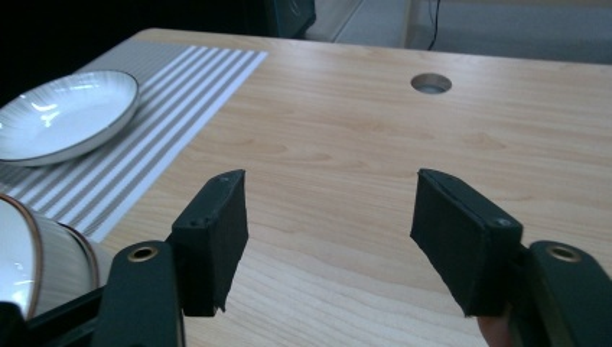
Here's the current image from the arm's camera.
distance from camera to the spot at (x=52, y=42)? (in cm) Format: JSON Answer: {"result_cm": 94.8}
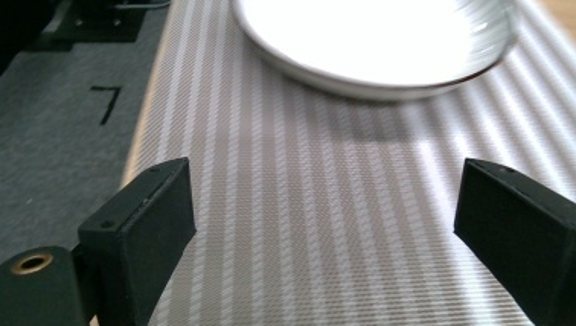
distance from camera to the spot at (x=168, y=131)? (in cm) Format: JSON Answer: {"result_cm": 18.7}
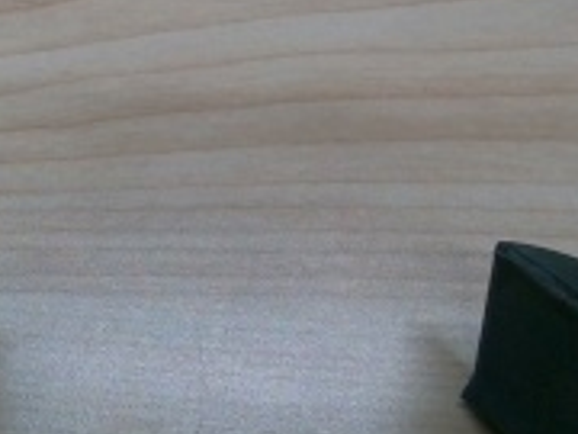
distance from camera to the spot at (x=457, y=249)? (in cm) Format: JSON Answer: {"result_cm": 12.3}
